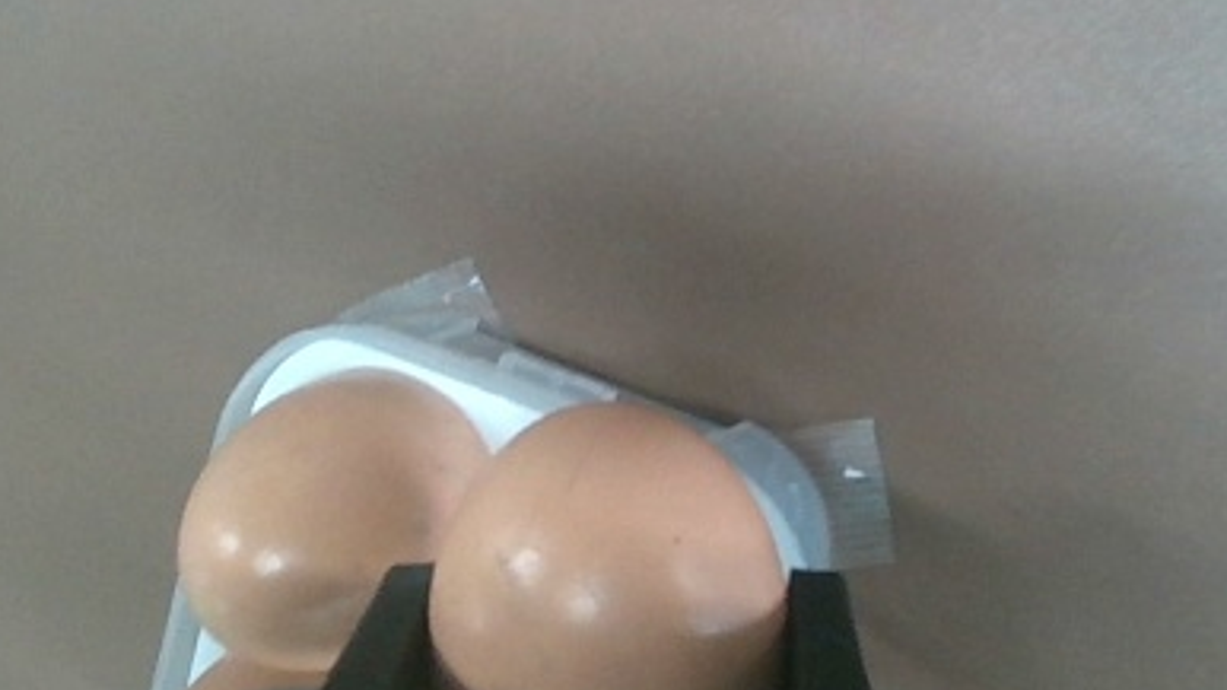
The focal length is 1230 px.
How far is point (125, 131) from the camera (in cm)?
25.0
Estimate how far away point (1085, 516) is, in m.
0.206
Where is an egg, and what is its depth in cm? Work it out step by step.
Position in the image: (338, 484)
Edge pixels: (208, 624), (434, 391)
Apparent span = √((434 − 208)² + (624 − 391)²) = 325 px
Real span ≈ 4.6 cm
Distance = focal length × real span / apparent span = 1230 × 4.6 / 325 = 17.4 cm
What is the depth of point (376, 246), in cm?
23.6
